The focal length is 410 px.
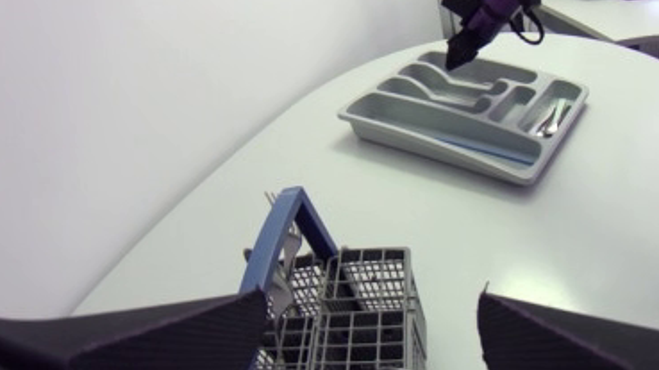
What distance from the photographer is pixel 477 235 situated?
47.3 centimetres

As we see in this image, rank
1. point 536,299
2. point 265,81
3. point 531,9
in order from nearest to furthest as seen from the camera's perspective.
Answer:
point 536,299 < point 531,9 < point 265,81

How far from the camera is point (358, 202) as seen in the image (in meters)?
0.59

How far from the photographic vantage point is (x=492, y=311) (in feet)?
0.29

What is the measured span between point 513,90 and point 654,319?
442 mm

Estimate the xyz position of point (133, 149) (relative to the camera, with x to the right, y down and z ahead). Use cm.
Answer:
(-36.6, -6.7, 68.7)

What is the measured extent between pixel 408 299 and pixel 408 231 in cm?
22.2

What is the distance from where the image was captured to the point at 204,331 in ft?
0.25

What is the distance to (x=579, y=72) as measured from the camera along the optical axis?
0.69 meters

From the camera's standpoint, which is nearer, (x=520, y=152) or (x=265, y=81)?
(x=520, y=152)

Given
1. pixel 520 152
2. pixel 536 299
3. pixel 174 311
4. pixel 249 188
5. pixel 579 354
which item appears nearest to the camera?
pixel 579 354

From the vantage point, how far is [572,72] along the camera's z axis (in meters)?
0.69

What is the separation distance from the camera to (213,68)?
77.7cm

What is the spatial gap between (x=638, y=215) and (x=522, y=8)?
0.33 meters

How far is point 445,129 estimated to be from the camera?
0.64 m

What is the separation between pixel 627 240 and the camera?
0.38m

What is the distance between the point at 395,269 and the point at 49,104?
0.60 metres

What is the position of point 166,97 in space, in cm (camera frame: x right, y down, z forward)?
(-31.2, -16.5, 71.6)

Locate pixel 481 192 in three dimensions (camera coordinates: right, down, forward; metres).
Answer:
(0.207, 0.009, 0.526)

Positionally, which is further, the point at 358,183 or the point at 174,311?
the point at 358,183

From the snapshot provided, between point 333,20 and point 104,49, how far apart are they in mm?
581

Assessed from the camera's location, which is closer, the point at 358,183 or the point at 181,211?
the point at 358,183

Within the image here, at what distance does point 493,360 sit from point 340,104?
79.7 centimetres
